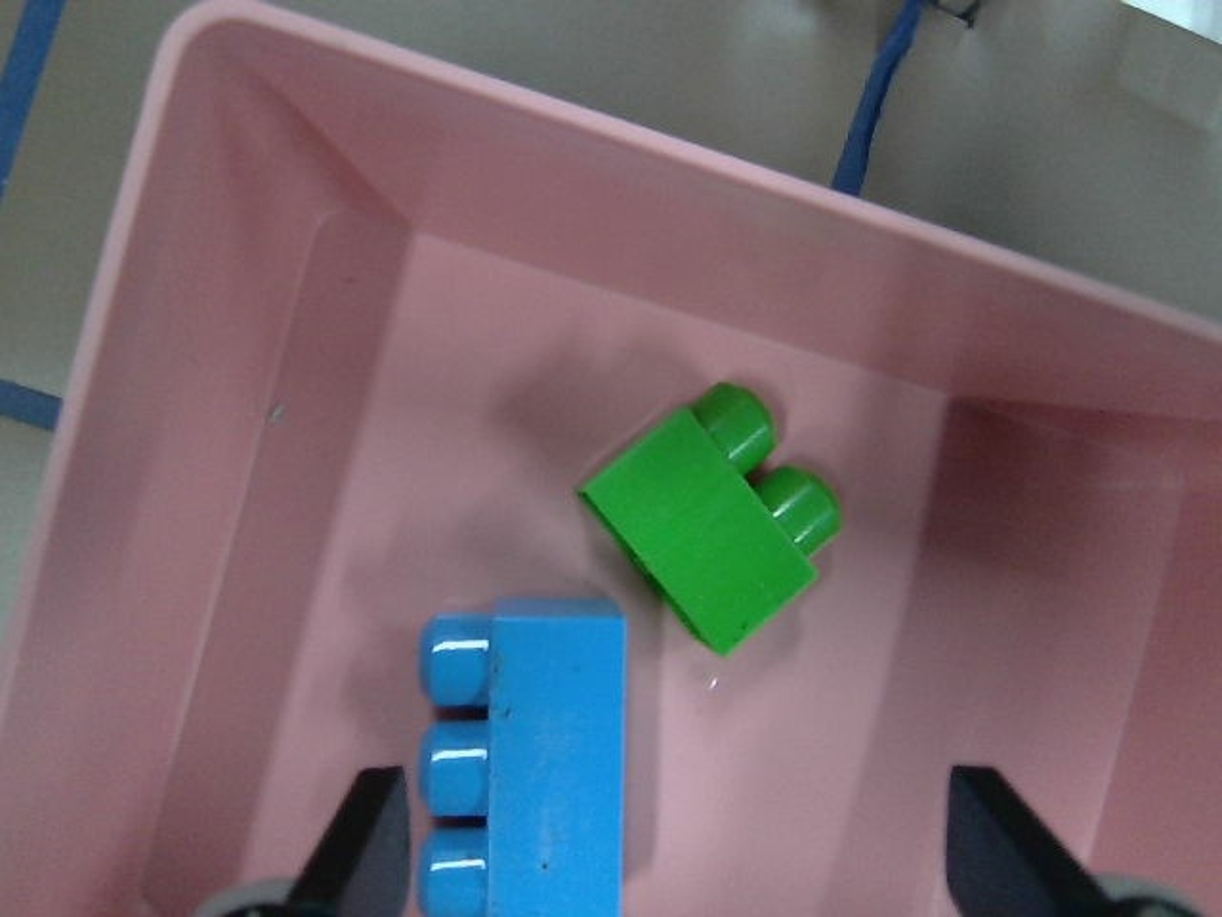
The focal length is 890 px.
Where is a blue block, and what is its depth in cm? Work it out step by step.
Position in the image: (531, 765)
Edges: (420, 756), (623, 760)
Size in the image = √((623 - 420)² + (760 - 756)²) = 203 px
Real size ≈ 5.8 cm
Depth = focal length × real size / size in the image = 890 × 5.8 / 203 = 25.4 cm
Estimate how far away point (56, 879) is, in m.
0.20
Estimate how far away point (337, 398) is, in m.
0.27
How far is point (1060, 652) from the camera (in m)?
0.30
